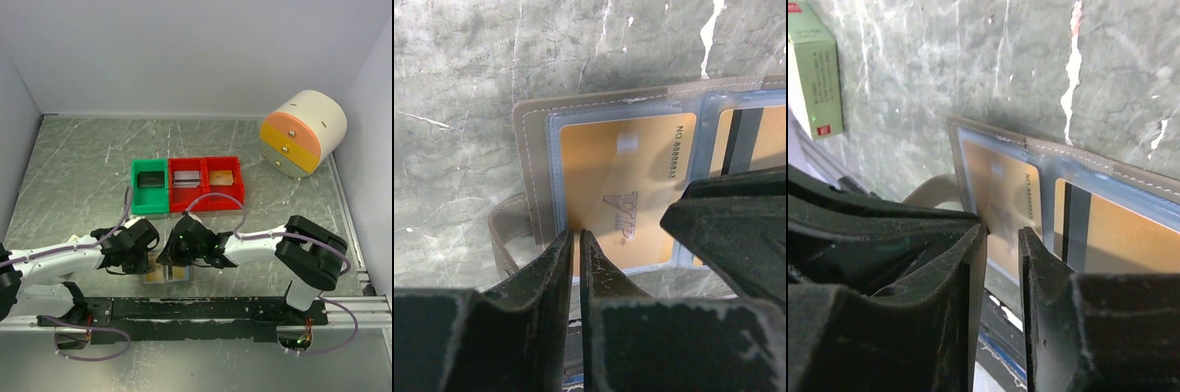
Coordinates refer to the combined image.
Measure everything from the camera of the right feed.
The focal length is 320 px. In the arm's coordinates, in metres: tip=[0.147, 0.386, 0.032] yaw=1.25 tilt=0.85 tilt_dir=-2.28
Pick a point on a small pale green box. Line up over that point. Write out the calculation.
Small pale green box: at (808, 74)
Where the gripper would land: (1031, 215)
Offset right in the picture ≈ -0.236 m
Offset up in the picture ≈ 0.031 m
Picture right, in the arm's axes = (cos(yaw), sin(yaw)) = (cos(1.25), sin(1.25)) = (0.315, 0.949)
Picture up, in the arm's axes = (-sin(yaw), cos(yaw)) = (-0.949, 0.315)
Move = offset right × picture right + offset up × picture up = -0.236 × (0.315, 0.949) + 0.031 × (-0.949, 0.315) = (-0.104, -0.214) m
Target = tip + move = (0.147, 0.386) + (-0.104, -0.214) = (0.043, 0.172) m
Distance to move = √((-0.104)² + (-0.214)²) = 0.238 m
Already lined up (within 0.02 m)? 0.238 ≥ 0.02, so no
